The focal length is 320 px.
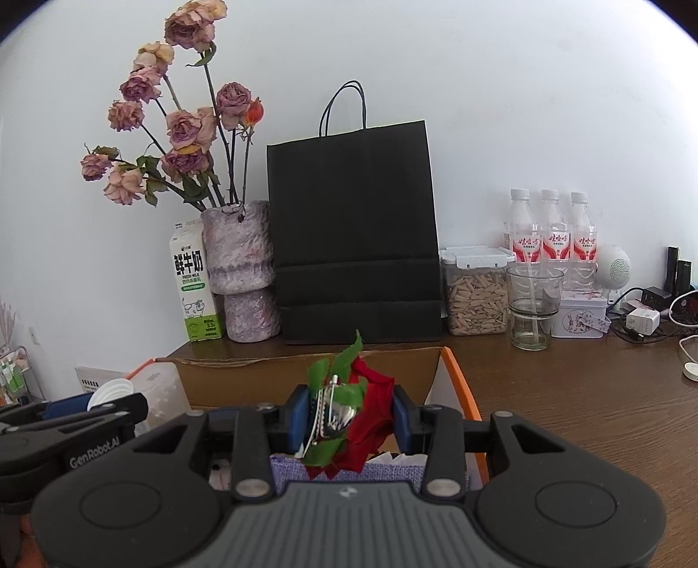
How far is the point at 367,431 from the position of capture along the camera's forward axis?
0.119m

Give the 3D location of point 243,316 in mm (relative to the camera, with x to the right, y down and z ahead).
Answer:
(-188, 2, 552)

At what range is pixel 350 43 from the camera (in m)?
0.454

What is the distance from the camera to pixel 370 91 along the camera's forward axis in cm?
48.5

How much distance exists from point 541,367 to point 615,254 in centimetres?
30.8

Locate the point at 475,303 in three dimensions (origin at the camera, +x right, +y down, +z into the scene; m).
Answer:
(0.191, -0.019, 0.469)

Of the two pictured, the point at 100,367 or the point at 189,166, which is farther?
the point at 100,367

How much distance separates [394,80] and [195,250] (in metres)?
0.481

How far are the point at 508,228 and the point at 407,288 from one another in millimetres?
210

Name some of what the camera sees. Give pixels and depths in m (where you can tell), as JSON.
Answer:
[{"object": "seed jar", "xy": [475, 292], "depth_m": 0.463}, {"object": "red fabric rose brooch", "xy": [361, 419], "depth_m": 0.122}, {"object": "purple cloth pouch", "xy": [393, 474]}, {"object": "cardboard box", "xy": [245, 376], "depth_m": 0.328}, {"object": "cap", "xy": [108, 390]}, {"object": "glass", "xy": [532, 306]}]

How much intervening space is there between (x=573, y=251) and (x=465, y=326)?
0.824 ft

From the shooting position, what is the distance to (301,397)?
11.3cm

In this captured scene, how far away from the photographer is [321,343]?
52.8cm

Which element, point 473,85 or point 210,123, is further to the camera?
point 473,85

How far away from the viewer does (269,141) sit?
21.37 inches

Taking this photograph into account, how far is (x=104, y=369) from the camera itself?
0.855 m

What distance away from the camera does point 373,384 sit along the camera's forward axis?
132 mm

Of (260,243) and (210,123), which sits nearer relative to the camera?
(210,123)
